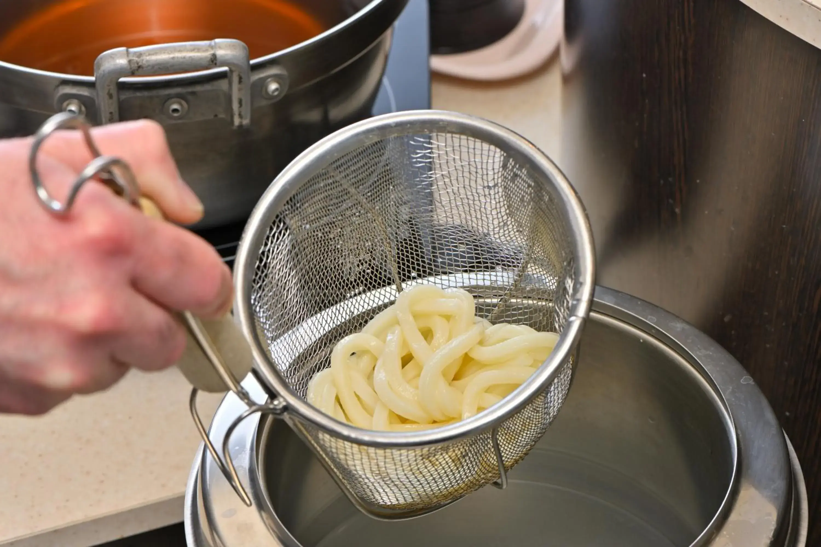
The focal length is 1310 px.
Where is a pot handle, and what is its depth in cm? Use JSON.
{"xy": [175, 65], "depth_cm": 80.3}
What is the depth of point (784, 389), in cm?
90.6
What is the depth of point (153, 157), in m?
0.608
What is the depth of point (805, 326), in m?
0.859
